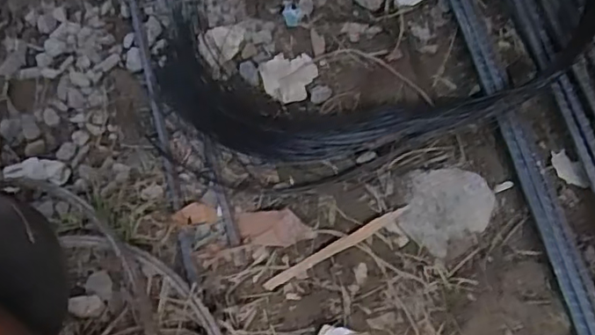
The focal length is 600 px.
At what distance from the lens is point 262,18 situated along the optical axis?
0.688 m

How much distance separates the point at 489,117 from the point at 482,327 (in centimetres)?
20.6

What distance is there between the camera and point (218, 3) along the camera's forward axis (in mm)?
701

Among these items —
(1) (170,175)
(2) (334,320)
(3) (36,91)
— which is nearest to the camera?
(2) (334,320)

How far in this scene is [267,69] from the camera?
668 mm

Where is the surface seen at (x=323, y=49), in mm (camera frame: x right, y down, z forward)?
(29, -132, 671)

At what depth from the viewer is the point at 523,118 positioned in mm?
618

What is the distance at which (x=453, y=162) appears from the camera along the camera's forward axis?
24.22 inches

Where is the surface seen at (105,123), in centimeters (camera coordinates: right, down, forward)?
(-20.9, -4.8, 65.6)

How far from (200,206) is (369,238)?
173mm

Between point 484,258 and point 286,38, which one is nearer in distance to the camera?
point 484,258

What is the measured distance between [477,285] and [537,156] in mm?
146

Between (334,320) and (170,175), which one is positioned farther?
(170,175)

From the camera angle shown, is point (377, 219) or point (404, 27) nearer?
point (377, 219)

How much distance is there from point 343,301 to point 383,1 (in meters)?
0.342

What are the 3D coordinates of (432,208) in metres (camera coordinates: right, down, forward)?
(0.133, 0.041, 0.588)

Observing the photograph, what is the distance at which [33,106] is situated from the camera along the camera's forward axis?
26.90 inches

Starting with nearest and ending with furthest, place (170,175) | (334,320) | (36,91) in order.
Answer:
1. (334,320)
2. (170,175)
3. (36,91)

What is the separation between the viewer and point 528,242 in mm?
583

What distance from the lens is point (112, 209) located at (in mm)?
601

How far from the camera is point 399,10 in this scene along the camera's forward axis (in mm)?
683

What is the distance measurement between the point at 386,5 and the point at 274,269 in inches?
12.76

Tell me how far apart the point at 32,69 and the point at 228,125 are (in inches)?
9.97
